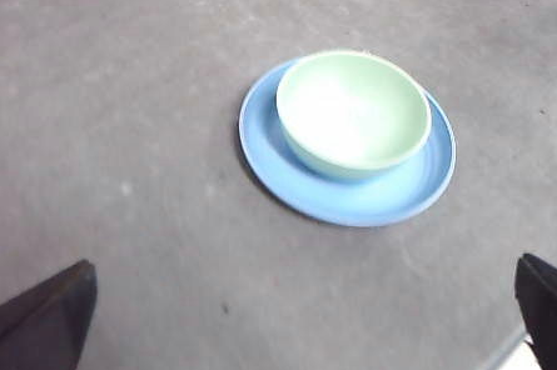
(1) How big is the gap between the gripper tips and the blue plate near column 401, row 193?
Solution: 38.7 cm
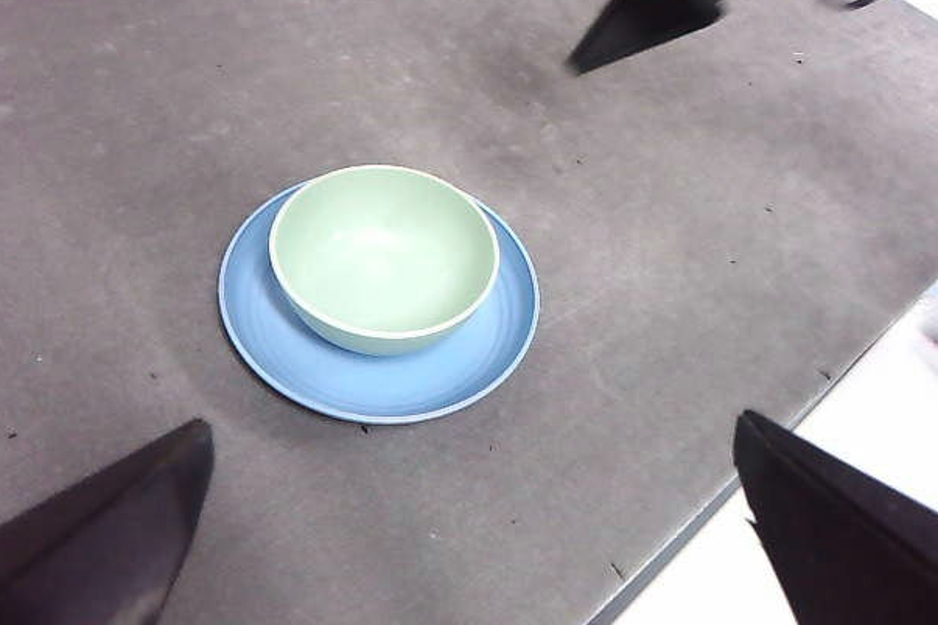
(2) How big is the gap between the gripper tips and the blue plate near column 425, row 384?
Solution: 30.9 cm
